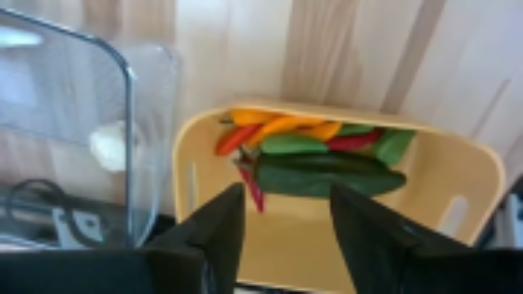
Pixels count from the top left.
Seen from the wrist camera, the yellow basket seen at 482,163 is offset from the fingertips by 4.9 inches to the right.
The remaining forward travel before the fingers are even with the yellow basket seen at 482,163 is 2.0 inches.
